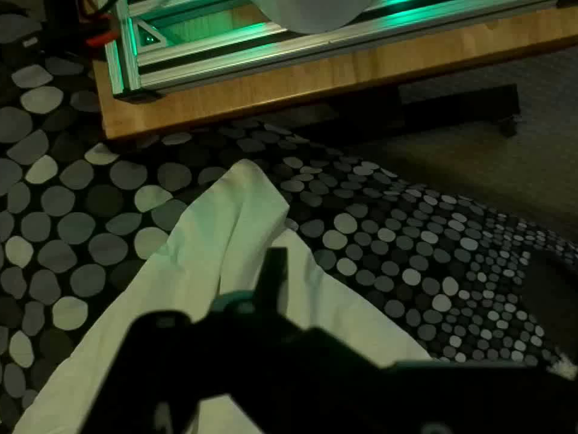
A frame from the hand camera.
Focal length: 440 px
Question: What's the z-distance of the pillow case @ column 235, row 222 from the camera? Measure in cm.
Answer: 55.3 cm.

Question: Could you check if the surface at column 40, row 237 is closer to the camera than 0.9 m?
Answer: Yes.

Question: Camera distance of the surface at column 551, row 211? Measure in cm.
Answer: 114.4 cm.

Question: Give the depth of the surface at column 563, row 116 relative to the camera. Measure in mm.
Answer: 1123 mm.

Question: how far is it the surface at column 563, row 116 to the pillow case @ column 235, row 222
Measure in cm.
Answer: 101.7 cm.

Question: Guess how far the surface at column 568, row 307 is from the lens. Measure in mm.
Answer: 127 mm.

